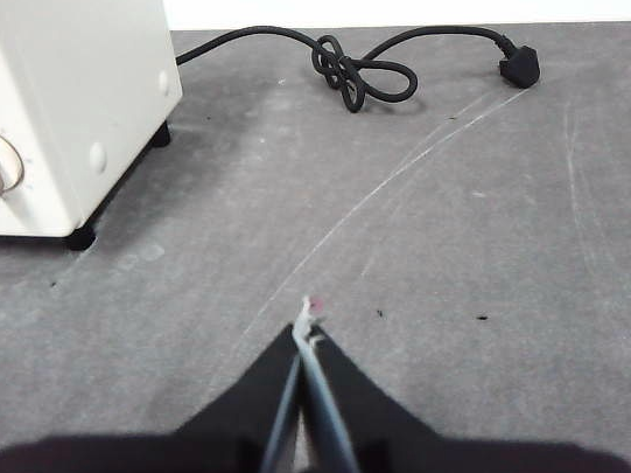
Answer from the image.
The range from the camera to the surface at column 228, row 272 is 0.31 m.
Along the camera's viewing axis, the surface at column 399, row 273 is 0.31 m out.
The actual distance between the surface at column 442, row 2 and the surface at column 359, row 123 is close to 0.31 m.
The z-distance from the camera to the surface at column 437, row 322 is 0.27 m.
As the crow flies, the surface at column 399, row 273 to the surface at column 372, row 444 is 0.24 m.
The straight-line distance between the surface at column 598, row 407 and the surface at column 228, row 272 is 0.20 m.
